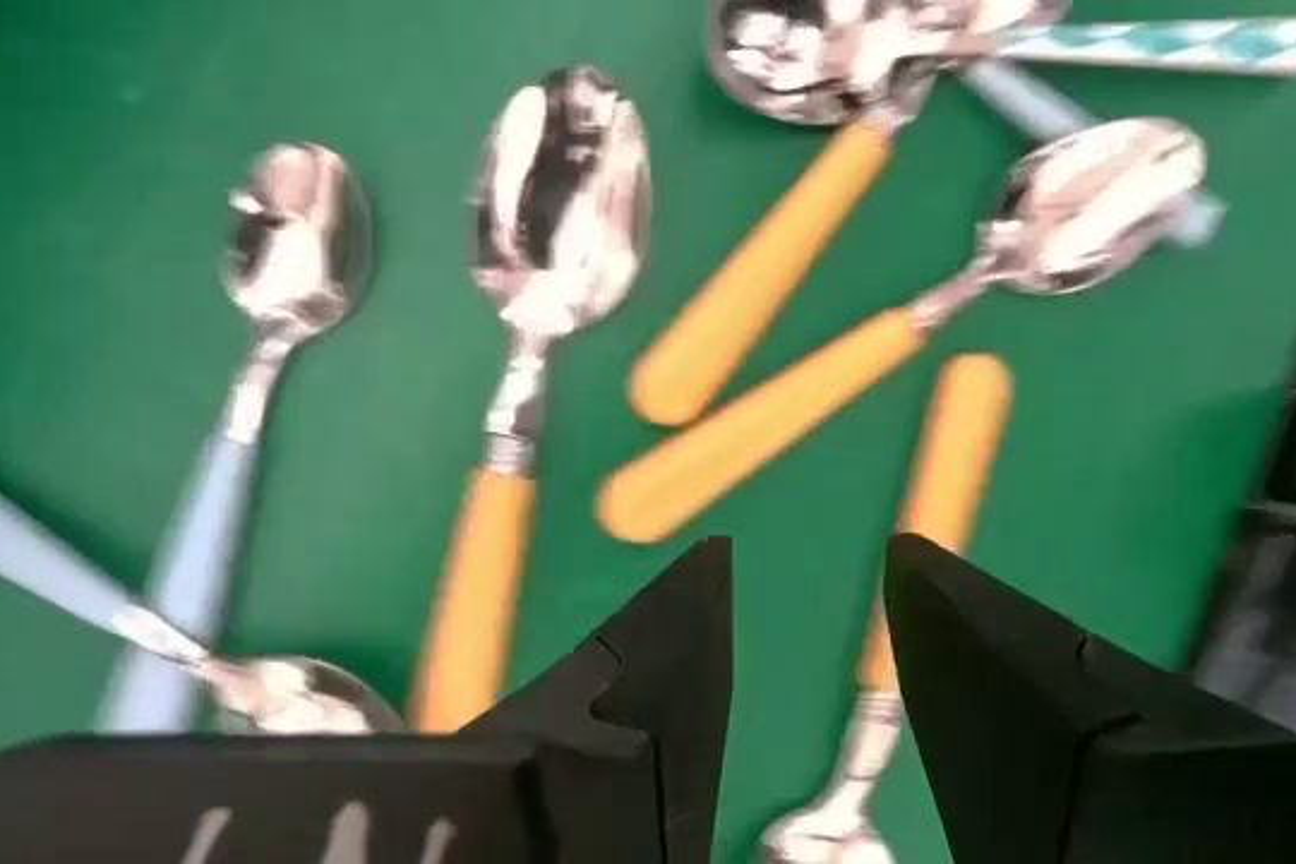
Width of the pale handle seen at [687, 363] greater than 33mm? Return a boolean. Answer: False
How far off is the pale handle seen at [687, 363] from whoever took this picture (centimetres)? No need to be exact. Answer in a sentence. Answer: The camera sees the pale handle seen at [687, 363] at a depth of 20cm.
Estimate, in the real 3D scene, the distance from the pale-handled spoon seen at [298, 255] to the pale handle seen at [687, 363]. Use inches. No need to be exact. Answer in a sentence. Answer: The estimated distance from the pale handle seen at [687, 363] to the pale-handled spoon seen at [298, 255] is 4in.
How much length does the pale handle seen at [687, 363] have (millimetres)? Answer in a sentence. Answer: Taking its longest dimension, the pale handle seen at [687, 363] measures about 100mm.
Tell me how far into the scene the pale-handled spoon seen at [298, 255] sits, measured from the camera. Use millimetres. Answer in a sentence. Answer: The camera sees the pale-handled spoon seen at [298, 255] at a depth of 175mm.
